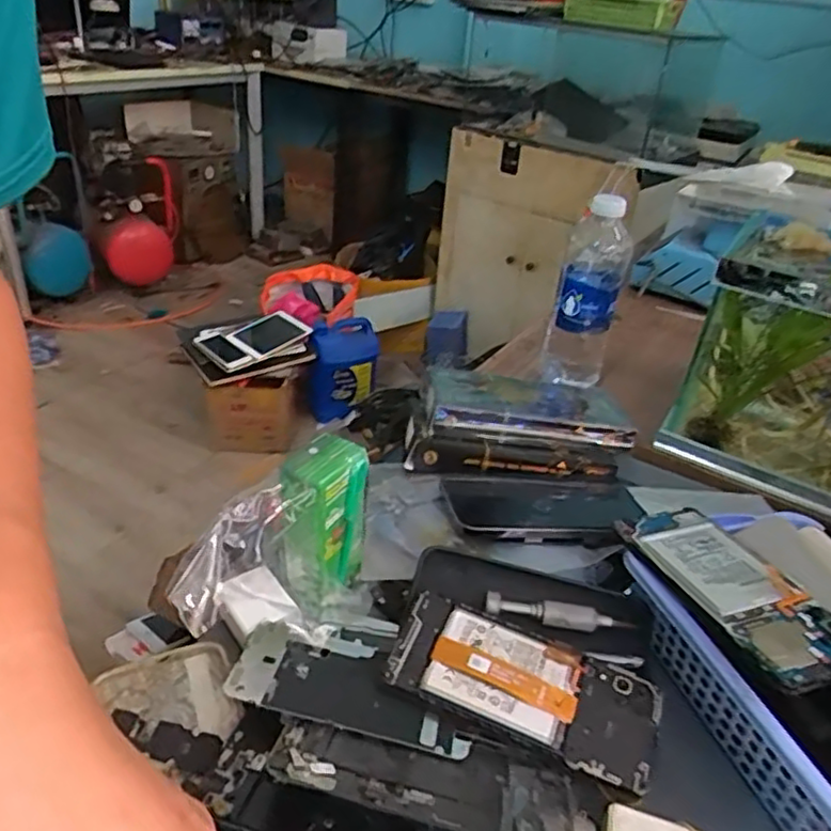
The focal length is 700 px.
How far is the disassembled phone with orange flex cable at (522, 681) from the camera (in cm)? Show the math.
Edge pixels: (397, 639), (658, 741)
True span ≈ 16.8 cm
Span in the image = sqrt((658 - 397)^2 + (741 - 639)^2) = 280 px
Distance from the camera = focal length * true span / span in the image = 700 * 16.8 / 280 = 42.0 cm
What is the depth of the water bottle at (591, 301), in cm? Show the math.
Edge pixels: (615, 194), (563, 384)
True span ≈ 20.0 cm
Span in the image = sqrt((615 - 563)^2 + (384 - 194)^2) = 197 px
Distance from the camera = focal length * true span / span in the image = 700 * 20.0 / 197 = 71.1 cm
